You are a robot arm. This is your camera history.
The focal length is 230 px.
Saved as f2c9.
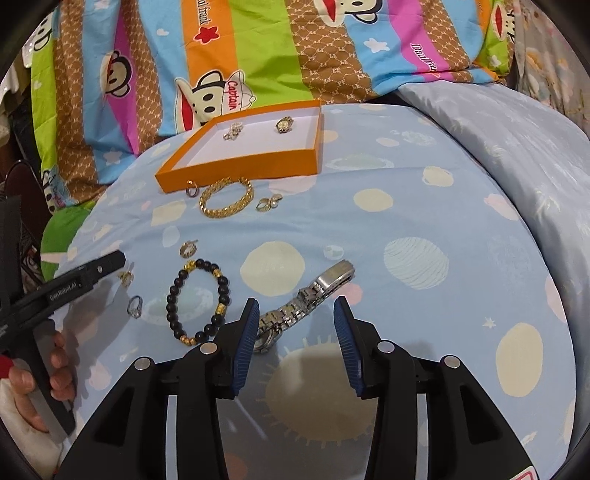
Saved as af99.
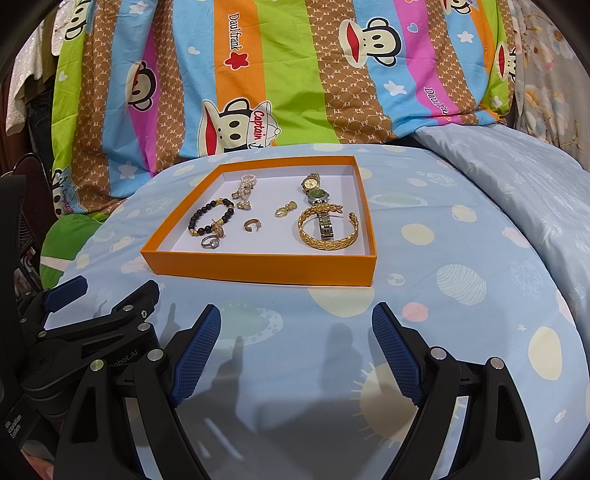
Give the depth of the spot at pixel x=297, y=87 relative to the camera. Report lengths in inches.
Around 18.5 in.
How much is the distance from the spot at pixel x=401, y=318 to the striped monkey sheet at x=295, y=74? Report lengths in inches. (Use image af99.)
Around 23.7 in.
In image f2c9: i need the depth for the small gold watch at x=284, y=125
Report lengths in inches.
Around 12.4 in.
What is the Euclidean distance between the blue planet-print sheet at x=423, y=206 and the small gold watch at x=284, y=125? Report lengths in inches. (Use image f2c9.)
Around 9.6 in.
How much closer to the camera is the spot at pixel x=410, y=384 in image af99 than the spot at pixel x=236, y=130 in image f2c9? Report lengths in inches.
11.1 in.
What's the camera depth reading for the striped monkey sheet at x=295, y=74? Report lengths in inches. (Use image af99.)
Around 18.4 in.
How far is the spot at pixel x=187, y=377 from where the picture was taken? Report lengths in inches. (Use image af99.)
Around 2.7 in.
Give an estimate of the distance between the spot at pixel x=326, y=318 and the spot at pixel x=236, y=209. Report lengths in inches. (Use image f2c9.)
Around 5.3 in.
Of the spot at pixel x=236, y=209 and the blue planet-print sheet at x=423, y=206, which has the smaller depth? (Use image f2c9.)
The blue planet-print sheet at x=423, y=206.
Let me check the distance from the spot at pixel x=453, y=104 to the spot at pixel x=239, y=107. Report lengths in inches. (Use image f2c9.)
Around 18.3 in.
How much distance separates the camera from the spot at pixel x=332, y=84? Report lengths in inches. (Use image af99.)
Around 18.4 in.
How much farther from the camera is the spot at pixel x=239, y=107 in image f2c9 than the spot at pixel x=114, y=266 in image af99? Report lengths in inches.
9.6 in.
